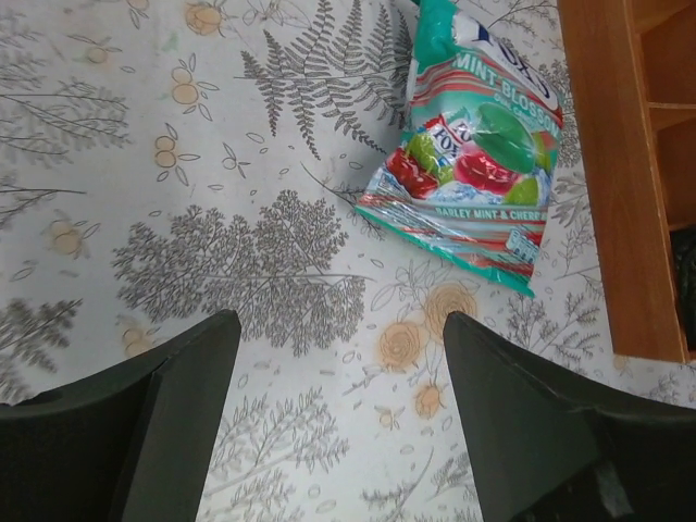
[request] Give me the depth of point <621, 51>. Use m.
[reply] 0.285 m
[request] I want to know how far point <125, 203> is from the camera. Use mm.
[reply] 206 mm
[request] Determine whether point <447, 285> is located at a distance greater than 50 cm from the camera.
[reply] no
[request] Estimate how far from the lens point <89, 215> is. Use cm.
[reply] 19.9 cm
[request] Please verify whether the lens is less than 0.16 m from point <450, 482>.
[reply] no
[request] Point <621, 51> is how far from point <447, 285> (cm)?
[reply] 20.2 cm
